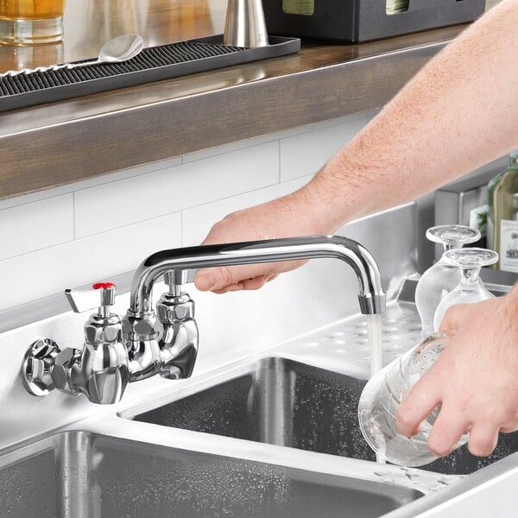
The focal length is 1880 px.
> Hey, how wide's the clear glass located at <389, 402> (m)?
0.09
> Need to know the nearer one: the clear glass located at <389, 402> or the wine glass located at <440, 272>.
clear glass
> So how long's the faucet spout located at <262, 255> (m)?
0.18
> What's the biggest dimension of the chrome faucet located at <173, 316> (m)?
0.30
